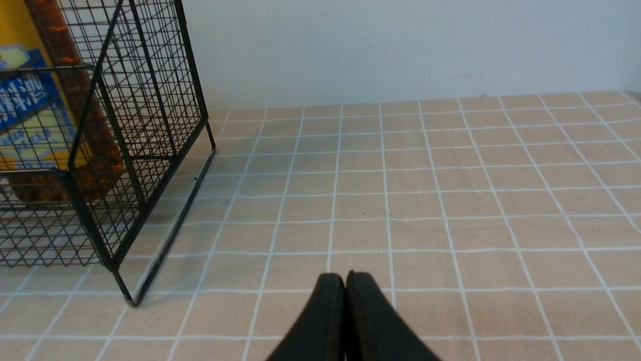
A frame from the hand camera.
line length pixel [596, 263] to pixel [491, 154] (millimetres) = 159
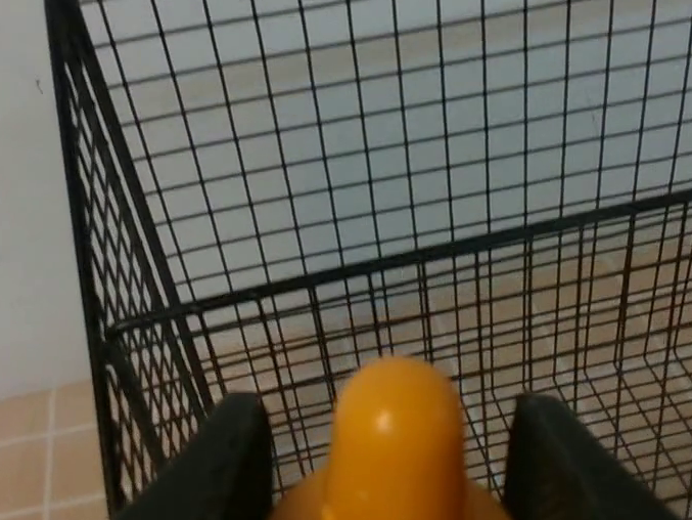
line length pixel [509, 32] to pixel [288, 23] (millimetres) = 92
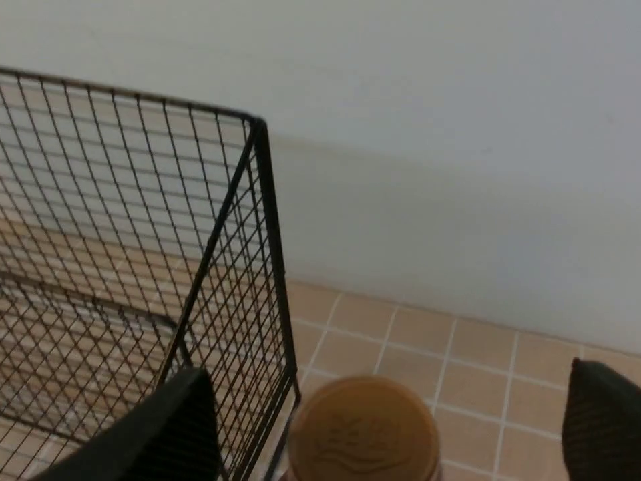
line length pixel [537, 182] to pixel [77, 425] (millimetres) = 339
